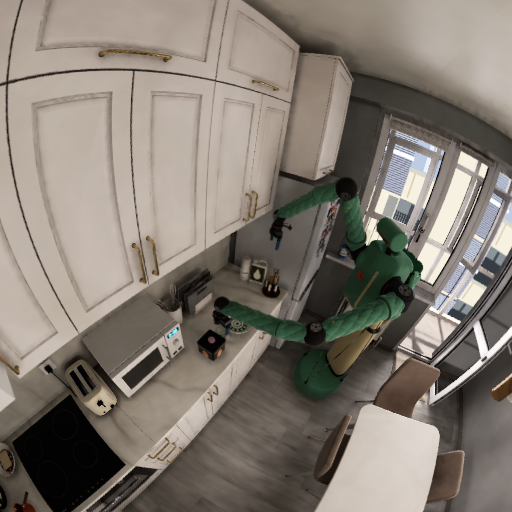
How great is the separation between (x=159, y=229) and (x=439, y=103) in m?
2.067

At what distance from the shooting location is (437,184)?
1.458 m

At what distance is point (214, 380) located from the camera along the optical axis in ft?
3.634

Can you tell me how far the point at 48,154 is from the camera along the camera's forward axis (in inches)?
12.17

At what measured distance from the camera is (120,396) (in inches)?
35.26

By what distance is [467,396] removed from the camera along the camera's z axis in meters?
1.518

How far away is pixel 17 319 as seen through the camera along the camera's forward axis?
333 mm

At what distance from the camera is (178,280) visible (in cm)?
147.3

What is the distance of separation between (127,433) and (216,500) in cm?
108.1

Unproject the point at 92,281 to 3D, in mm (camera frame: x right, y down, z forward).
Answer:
(-495, 77, 552)

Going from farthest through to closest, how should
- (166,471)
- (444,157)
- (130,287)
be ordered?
(444,157), (166,471), (130,287)

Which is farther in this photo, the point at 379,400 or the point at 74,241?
the point at 379,400

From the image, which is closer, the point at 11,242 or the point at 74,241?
the point at 11,242

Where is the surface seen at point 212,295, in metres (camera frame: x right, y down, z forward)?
(-0.325, 0.295, 1.638)

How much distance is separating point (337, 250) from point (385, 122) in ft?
4.454

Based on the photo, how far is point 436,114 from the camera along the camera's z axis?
1.077 meters

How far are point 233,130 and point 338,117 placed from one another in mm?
880

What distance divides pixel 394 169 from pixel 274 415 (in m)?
8.435

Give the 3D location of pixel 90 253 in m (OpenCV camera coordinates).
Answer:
(-0.471, -0.007, 0.519)

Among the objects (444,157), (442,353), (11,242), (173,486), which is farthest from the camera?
(442,353)

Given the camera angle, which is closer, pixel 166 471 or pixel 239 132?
pixel 239 132

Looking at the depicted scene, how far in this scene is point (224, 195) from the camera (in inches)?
38.98

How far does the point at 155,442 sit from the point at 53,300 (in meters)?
0.844
